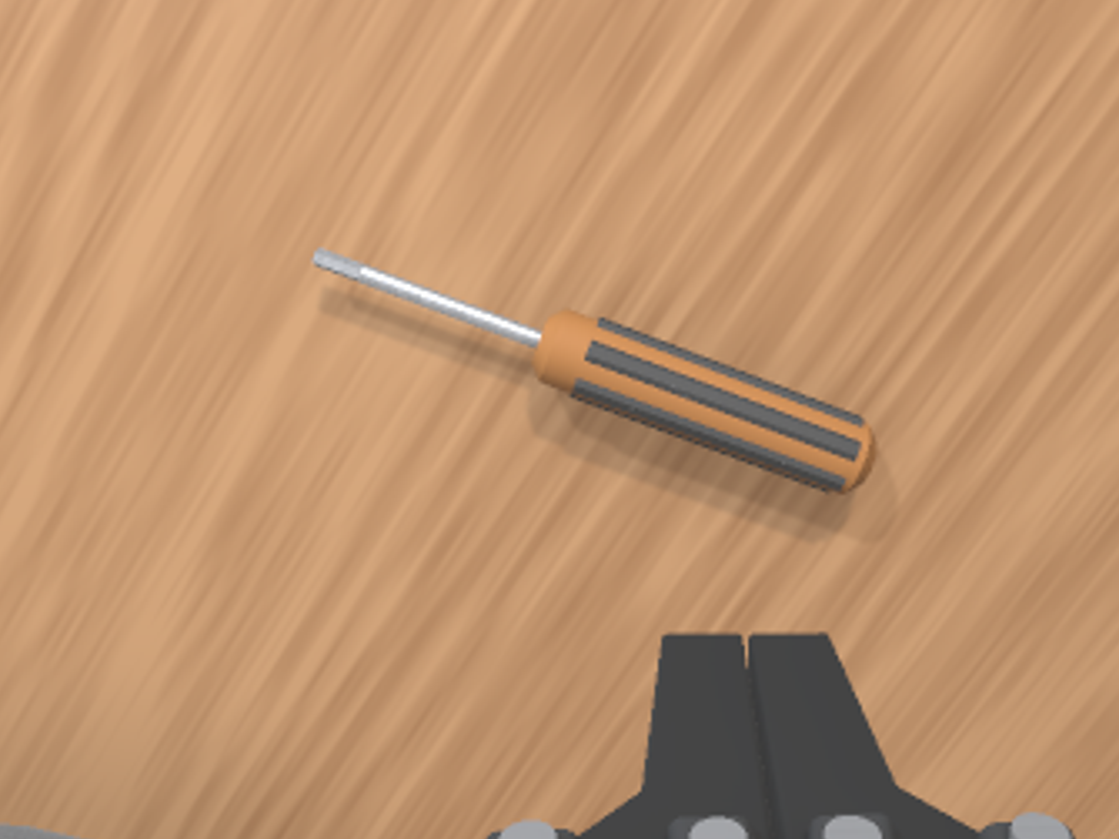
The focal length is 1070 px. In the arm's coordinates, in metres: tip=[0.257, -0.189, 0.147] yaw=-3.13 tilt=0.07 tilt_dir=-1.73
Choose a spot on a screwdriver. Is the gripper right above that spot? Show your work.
Screwdriver: at (666, 389)
Going straight down, the gripper lands at: (697, 444)
Error right in the image ≈ -0.007 m
Error up in the image ≈ 0.014 m
Image right, in the arm's axes = (cos(yaw), sin(yaw)) = (cos(-3.13), sin(-3.13)) = (-1.000, -0.012)
Image up, in the arm's axes = (-sin(yaw), cos(yaw)) = (0.012, -1.000)
Move = error right · image right + error up · image up = -0.007 · (-1.000, -0.012) + 0.014 · (0.012, -1.000) = (0.007, -0.014) m
Goal = tip + move = (0.257, -0.189) + (0.007, -0.014) = (0.264, -0.203) m
Length of the move = √(0.007² + (-0.014)²) = 0.016 m
Lined up (within 0.02 m)? 0.016 < 0.02, so yes
